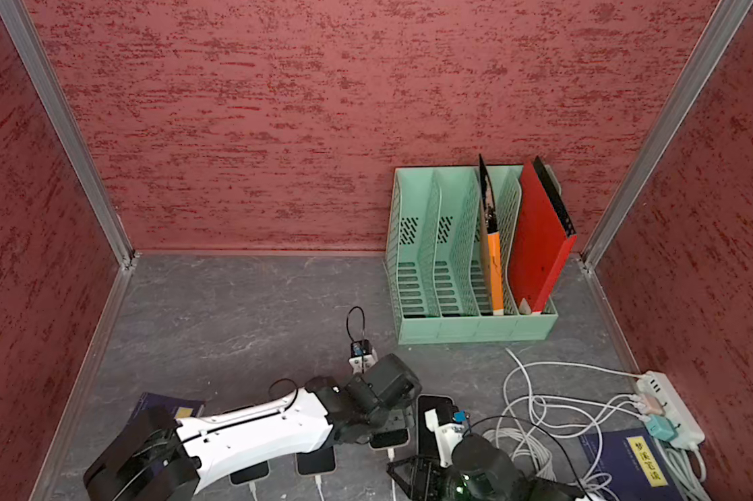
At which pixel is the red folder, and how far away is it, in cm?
(546, 249), 86.6 cm
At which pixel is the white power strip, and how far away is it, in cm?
(687, 433), 90.1 cm
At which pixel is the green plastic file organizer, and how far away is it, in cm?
(438, 287), 115.6 cm
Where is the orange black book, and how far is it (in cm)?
(492, 247), 86.4 cm
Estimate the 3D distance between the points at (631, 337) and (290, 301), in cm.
78.8
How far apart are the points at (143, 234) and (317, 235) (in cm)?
43.5
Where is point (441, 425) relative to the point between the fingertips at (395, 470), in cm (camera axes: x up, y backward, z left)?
8.8, 5.2, -6.5
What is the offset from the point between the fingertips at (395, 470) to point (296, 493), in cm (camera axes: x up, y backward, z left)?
-6.0, -5.6, 16.7
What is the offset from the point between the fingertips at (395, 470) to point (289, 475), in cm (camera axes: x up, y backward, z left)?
-3.6, -7.4, 18.2
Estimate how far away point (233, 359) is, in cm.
104.2
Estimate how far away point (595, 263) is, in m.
1.26
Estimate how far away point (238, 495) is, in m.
0.86
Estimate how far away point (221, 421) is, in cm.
50.6
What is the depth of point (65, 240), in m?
1.01
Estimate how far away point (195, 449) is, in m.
0.47
